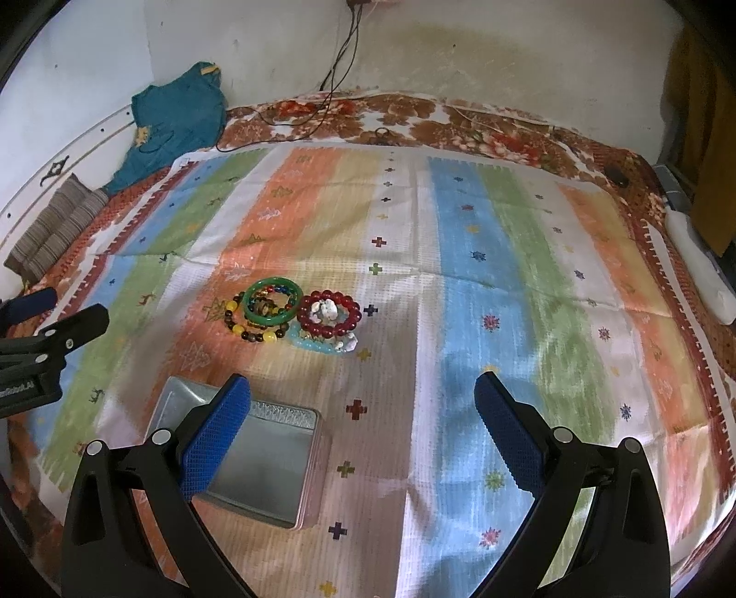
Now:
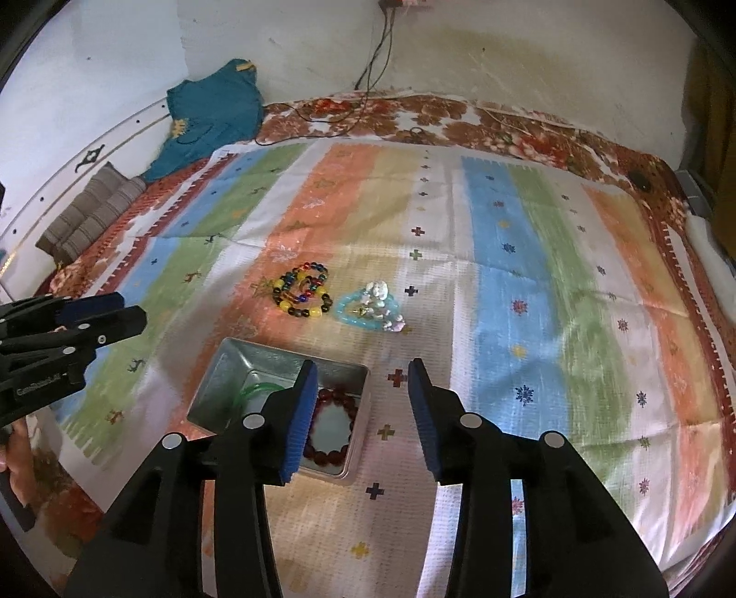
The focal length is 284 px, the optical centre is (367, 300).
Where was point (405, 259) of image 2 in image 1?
[363, 274]
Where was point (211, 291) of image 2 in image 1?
[164, 315]
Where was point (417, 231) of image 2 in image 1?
[378, 242]
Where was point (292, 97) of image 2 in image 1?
[256, 100]
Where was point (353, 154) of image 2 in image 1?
[314, 159]
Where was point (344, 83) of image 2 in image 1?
[308, 84]
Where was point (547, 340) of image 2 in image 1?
[522, 357]
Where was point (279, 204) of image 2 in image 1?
[234, 216]
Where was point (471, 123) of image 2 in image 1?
[440, 122]
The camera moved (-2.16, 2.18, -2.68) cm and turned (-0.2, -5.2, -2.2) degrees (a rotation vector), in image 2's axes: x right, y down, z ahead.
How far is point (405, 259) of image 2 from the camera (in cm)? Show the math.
In image 1: (363, 274)
Lens distortion: small
With the camera's turn undone = (363, 274) rotated by (0.2, 5.2, 2.2) degrees = (390, 273)
Shift in x = 390 - 405 = -15 px
Pixels from centre = 390 - 367 = 23 px
Depth = (focal length * move right - pixels from centre * move ahead) / shift = (284 * (-2.16) - 23 * (-2.68)) / (-15) = (-613.44 - (-61.64)) / (-15) = -551.8 / (-15) = 36.8 cm
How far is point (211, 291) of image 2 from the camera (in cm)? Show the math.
In image 1: (164, 315)
Lens distortion: too large to triangulate
Depth: about 35.6 cm
